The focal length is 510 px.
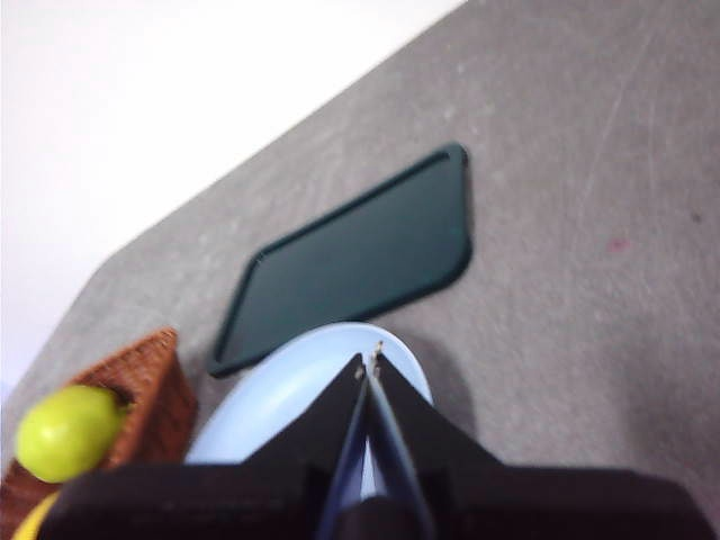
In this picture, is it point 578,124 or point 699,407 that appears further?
point 578,124

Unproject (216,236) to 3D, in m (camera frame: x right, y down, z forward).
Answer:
(-0.211, -0.044, 0.702)

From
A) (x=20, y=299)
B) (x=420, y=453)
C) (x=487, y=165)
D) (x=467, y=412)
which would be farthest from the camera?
(x=20, y=299)

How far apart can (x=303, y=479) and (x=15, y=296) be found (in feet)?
4.420

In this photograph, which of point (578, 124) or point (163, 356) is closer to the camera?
point (578, 124)

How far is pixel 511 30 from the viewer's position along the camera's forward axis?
0.521m

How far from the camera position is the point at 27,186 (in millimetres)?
933

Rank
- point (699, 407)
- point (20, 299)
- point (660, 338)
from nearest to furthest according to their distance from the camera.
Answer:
point (699, 407) → point (660, 338) → point (20, 299)

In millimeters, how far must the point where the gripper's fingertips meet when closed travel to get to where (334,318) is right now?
256

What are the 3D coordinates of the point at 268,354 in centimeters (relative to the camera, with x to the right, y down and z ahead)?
(-8.2, 7.0, 41.1)

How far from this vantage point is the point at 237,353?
1.442 ft

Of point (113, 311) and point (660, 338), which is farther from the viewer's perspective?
point (113, 311)

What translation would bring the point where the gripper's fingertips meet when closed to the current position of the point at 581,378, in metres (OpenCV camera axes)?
(0.097, 0.021, 0.111)

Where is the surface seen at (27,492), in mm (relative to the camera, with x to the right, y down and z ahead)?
(-291, 191, 431)

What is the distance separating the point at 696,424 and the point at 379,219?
28.4cm

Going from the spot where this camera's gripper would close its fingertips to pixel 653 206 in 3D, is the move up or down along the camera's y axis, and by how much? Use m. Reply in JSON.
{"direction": "up", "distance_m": 0.062}

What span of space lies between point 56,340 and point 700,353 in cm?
97.5

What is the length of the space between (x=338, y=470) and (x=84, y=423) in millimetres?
415

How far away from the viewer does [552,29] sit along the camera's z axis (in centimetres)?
46.4

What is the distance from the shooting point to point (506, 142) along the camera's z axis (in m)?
0.395

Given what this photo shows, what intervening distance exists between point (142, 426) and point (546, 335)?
27.6 cm

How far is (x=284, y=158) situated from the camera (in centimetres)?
73.4

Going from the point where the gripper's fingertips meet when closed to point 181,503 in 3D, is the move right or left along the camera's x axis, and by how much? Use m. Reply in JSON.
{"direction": "left", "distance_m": 0.020}

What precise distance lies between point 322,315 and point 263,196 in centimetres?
33.5

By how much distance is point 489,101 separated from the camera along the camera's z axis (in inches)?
17.83

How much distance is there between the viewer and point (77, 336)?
829mm

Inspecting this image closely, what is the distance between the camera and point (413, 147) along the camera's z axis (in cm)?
49.1
